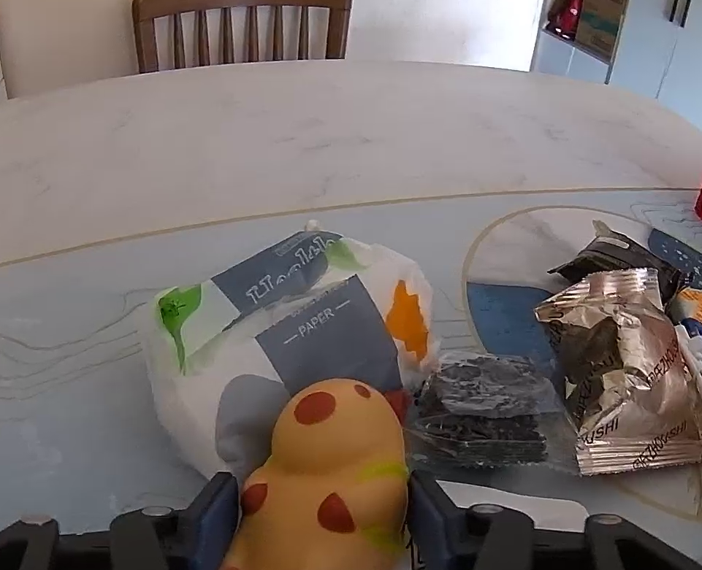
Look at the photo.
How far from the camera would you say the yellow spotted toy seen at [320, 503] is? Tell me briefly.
Estimated at 12.8 centimeters.
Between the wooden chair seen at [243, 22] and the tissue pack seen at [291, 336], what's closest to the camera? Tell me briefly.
The nearer one is the tissue pack.
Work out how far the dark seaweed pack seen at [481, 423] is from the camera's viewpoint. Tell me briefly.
Roughly 18.5 centimeters.
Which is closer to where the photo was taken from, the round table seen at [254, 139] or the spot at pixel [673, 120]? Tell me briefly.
The round table seen at [254, 139] is in front.
